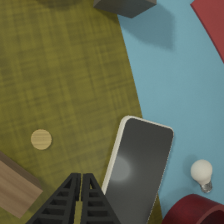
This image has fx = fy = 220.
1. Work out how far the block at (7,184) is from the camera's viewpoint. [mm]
152 millimetres
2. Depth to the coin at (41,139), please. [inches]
7.3 inches
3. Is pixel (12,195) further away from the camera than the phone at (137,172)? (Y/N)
N
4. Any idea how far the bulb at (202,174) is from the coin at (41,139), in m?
0.195 metres
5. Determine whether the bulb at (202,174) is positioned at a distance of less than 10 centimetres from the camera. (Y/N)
N
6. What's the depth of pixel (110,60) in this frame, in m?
0.214 metres
